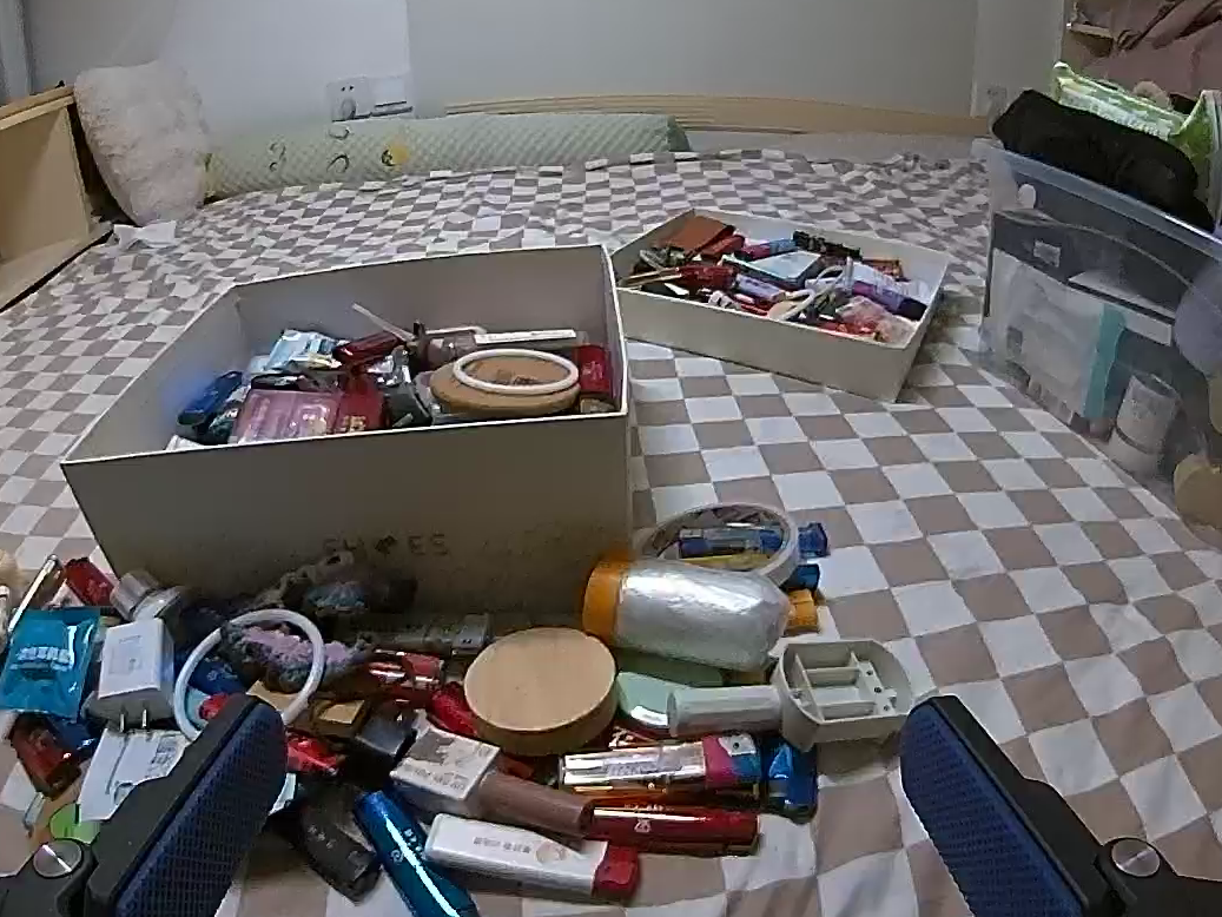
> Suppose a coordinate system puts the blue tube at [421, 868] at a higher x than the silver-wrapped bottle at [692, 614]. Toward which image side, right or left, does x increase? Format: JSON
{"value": "left"}
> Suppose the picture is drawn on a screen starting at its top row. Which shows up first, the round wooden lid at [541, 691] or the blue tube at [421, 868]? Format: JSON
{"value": "the round wooden lid"}
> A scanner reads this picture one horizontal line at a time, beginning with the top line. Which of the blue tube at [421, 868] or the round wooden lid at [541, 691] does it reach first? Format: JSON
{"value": "the round wooden lid"}
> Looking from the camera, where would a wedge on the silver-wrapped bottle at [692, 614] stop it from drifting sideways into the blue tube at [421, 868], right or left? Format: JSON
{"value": "left"}
